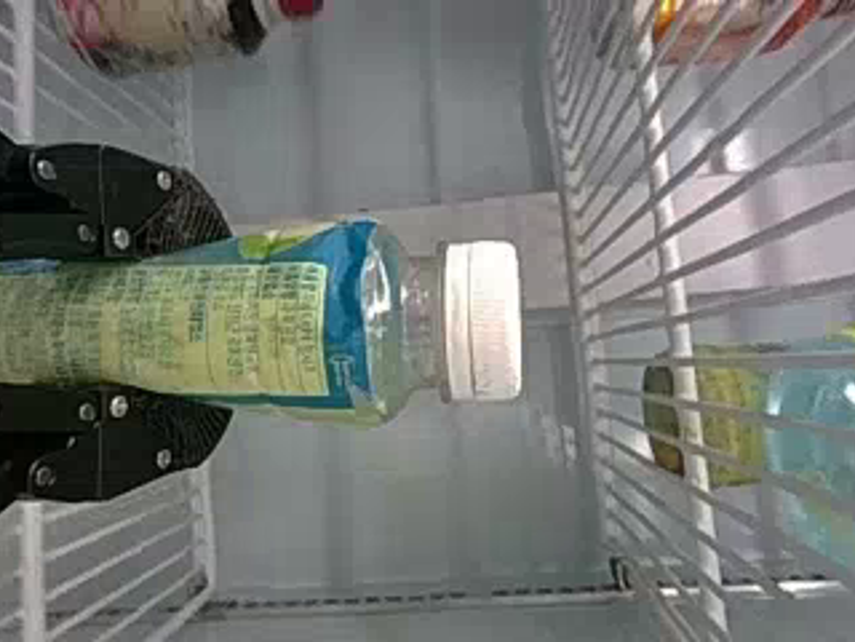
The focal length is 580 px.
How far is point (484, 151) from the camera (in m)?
0.45
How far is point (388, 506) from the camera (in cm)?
41.7
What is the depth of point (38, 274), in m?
0.15
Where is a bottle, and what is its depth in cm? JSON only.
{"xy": [300, 325], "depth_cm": 13.2}
